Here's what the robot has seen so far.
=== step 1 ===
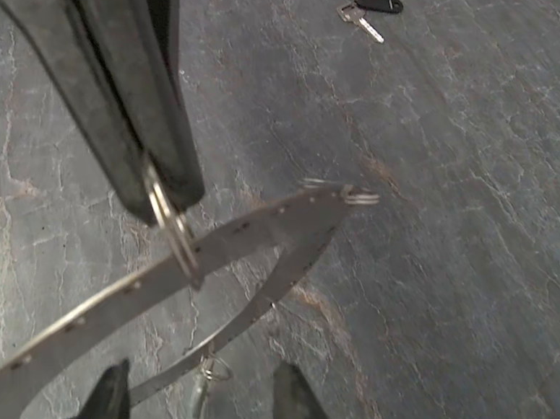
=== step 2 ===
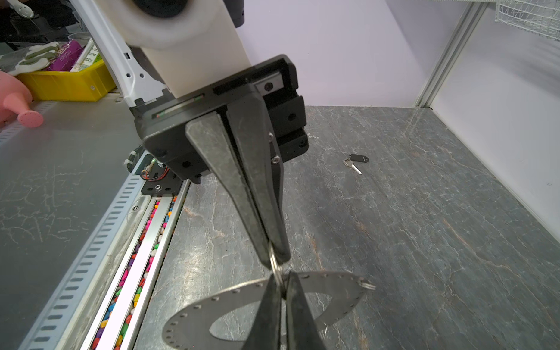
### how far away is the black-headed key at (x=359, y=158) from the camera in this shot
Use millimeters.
498mm

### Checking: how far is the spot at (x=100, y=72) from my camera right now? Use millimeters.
616mm

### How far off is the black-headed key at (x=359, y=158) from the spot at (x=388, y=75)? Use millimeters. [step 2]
365mm

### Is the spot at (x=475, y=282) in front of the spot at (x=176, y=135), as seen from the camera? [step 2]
no

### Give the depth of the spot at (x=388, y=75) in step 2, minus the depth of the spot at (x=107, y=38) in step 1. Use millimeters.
592mm

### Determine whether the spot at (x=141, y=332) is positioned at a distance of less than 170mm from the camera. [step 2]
no

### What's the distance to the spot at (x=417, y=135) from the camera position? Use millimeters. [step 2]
569mm

